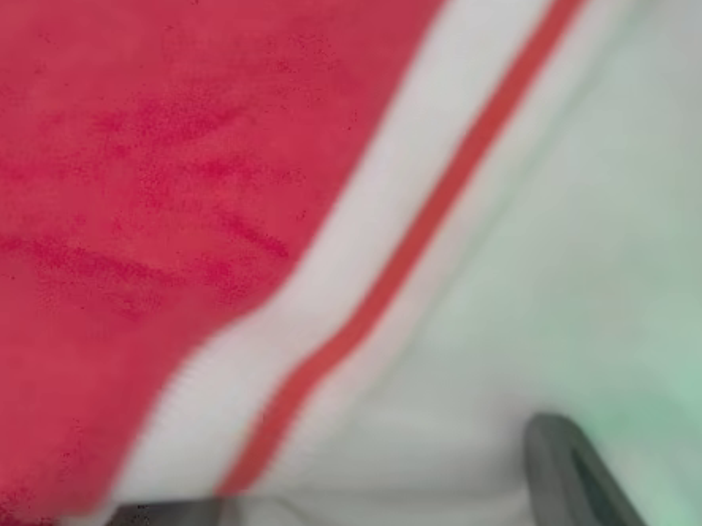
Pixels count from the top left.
[request] Which of the surface at x=669, y=366 and the surface at x=22, y=178 is the camera farther from?
[reply] The surface at x=22, y=178
[request] Tell me the distance from the camera to the surface at x=628, y=51. Report lengths in centimeters. A rough figure will do. Don't use digits.
[reply] Ten centimetres
[request] In this picture, how far from the camera is the surface at x=640, y=154 in centimeters? A rough figure will do. Don't use digits.
[reply] Ten centimetres
